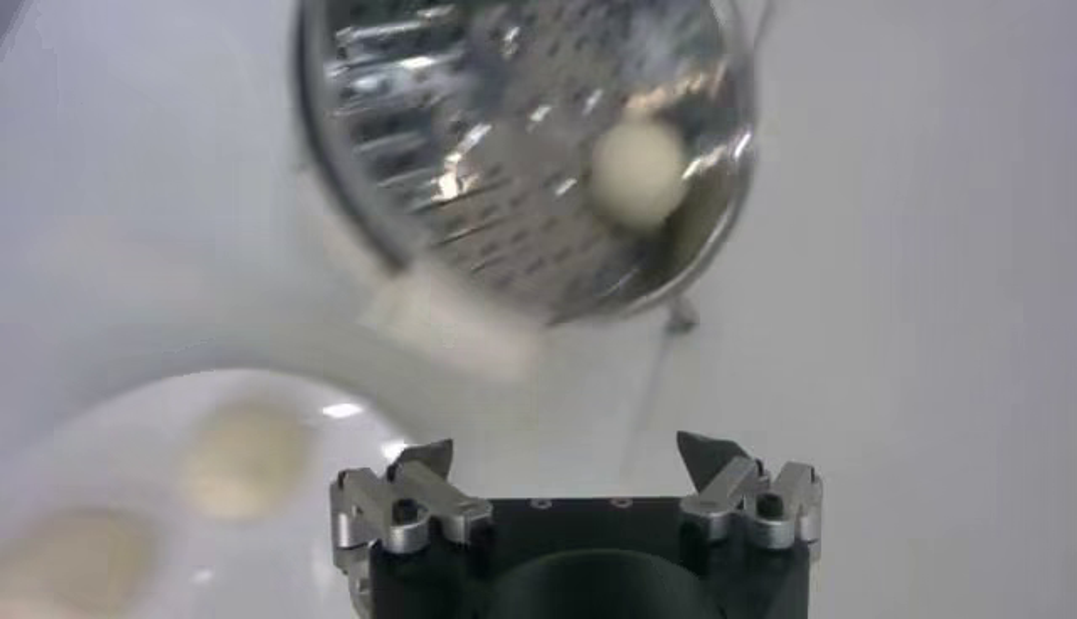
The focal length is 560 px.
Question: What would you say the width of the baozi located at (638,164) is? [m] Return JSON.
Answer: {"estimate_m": 0.06}

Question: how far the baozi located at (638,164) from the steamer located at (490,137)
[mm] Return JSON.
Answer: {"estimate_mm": 109}

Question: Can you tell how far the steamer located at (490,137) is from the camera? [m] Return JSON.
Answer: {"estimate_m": 0.37}

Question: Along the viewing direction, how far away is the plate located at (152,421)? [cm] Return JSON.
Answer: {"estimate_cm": 38}

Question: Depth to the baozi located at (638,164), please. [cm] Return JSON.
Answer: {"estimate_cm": 40}

